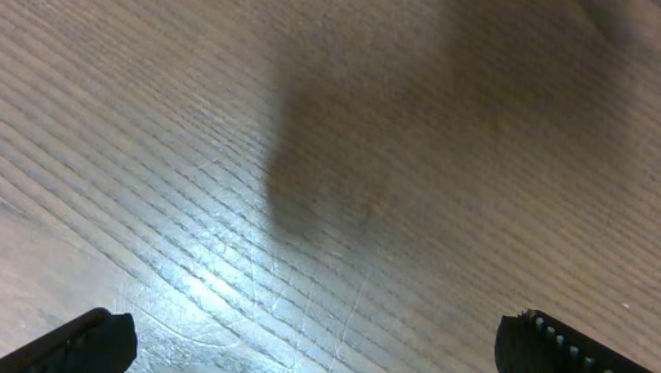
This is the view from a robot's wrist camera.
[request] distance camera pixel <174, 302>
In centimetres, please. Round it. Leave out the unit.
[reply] 18
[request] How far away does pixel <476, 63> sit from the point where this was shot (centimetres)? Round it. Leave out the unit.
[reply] 16
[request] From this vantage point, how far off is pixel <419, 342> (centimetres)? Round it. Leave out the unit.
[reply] 18
